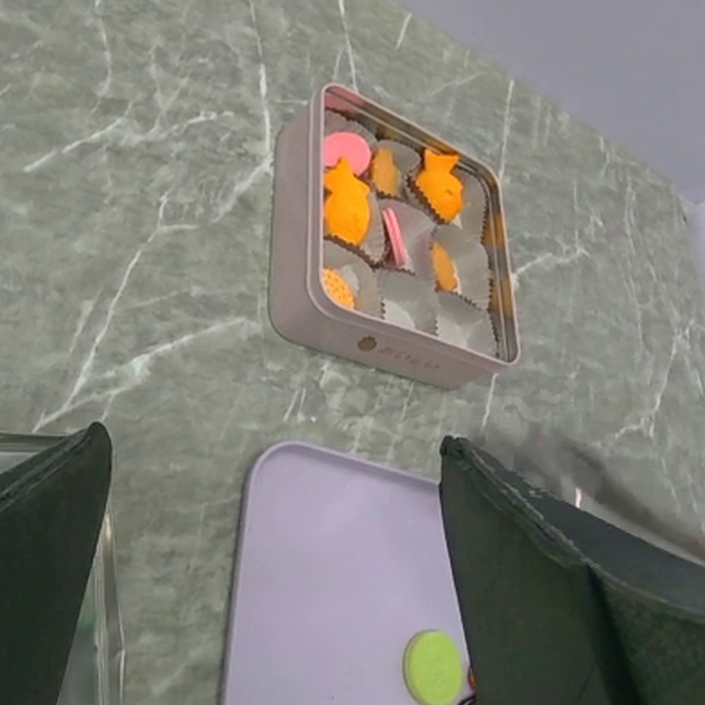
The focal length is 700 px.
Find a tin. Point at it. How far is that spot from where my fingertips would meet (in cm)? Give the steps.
Where the fingertips would meet: at (272, 448), depth ≈ 14.9 cm
Tin: at (393, 334), depth ≈ 46.1 cm
Forward = object depth − fingertip depth = 46.1 − 14.9 = 31.2 cm
Right of the fingertips ≈ 6.7 cm
Down from the fingertips ≈ -3.8 cm
Straight-line distance = √(forward² + right² + down²) = √(31.2² + 6.7² + (-3.8)²) = 32.1 cm
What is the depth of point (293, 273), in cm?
45.4
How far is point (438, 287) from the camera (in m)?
0.535
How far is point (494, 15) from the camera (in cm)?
70.6
